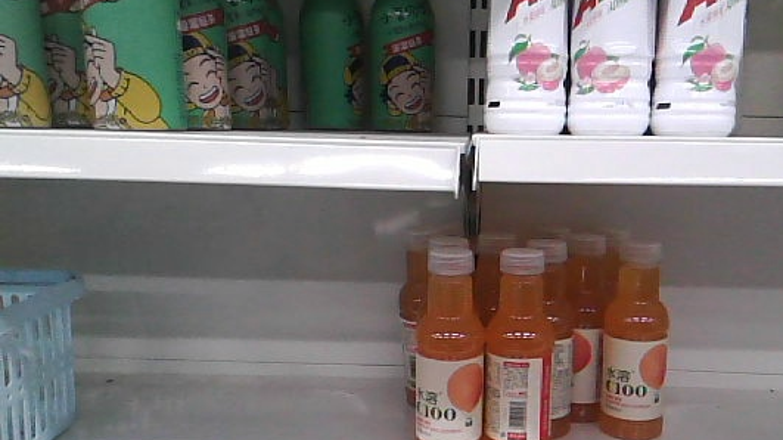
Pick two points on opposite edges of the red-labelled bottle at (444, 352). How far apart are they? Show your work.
Real span ≈ 5.8 cm
Edge pixels: (418, 352), (483, 354)
Apparent span = √((483 − 418)² + (354 − 352)²) = 65 px
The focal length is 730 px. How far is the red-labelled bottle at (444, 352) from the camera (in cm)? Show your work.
Distance from the camera = focal length × real span / apparent span = 730 × 5.8 / 65 = 65.1 cm
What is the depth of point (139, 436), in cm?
72.0
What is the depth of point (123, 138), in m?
0.479
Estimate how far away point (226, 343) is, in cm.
88.7
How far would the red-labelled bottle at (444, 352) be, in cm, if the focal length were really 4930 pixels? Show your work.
Distance from the camera = focal length × real span / apparent span = 4930 × 5.8 / 65 = 439.9 cm
